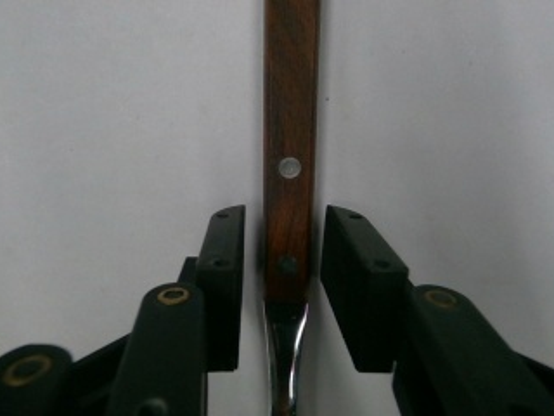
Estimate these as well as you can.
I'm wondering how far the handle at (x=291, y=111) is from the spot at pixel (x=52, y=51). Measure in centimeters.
I get 8.0 cm.
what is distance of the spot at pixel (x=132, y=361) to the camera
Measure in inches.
About 2.0 in from the camera.
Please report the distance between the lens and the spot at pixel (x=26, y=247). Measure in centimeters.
Roughly 10.7 cm.
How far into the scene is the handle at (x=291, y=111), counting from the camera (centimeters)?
I'd estimate 8.7 cm.
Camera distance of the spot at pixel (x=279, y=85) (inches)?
Maybe 3.4 in.
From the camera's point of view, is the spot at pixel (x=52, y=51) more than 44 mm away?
yes
